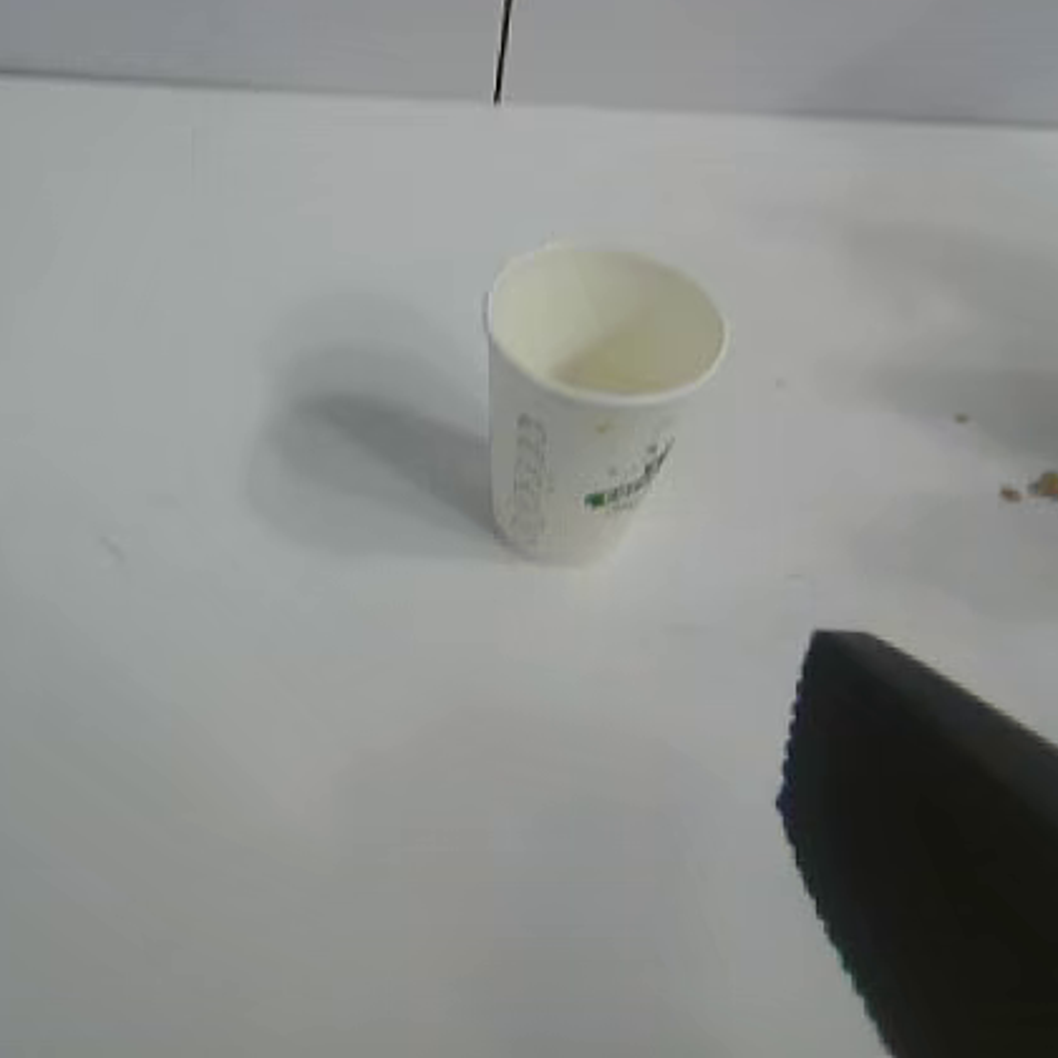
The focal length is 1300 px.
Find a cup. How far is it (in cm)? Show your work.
Position in the image: (603, 338)
Edges: (496, 524), (643, 257)
Apparent size = √((643 - 496)² + (524 - 257)²) = 305 px
Physical size ≈ 12.1 cm
Distance from the camera = focal length × physical size / apparent size = 1300 × 12.1 / 305 = 51.6 cm
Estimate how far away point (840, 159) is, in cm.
72.6
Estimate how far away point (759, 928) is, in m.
0.413
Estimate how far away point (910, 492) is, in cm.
55.0
